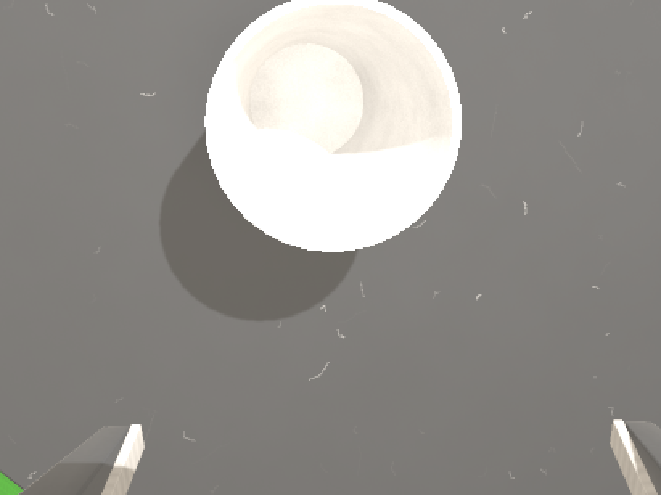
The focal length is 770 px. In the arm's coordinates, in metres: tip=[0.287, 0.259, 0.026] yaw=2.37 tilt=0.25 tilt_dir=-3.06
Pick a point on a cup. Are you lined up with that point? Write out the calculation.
Cup: pixel (333, 122)
Going straight down, the gripper lands at: (308, 243)
Gap right in the image ≈ 0.021 m
Gap up in the image ≈ 0.027 m
Image right, in the arm's axes = (cos(yaw), sin(yaw)) = (cos(2.37), sin(2.37)) = (-0.717, 0.697)
Image up, in the arm's axes = (-sin(yaw), cos(yaw)) = (-0.697, -0.717)
Move = gap right · image right + gap up · image up = 0.021 · (-0.717, 0.697) + 0.027 · (-0.697, -0.717) = (-0.034, -0.005) m
Target = tip + move = (0.287, 0.259) + (-0.034, -0.005) = (0.253, 0.254) m
Distance to move = √((-0.034)² + (-0.005)²) = 0.034 m
Lined up (within 0.02 m)? 0.034 ≥ 0.02, so no
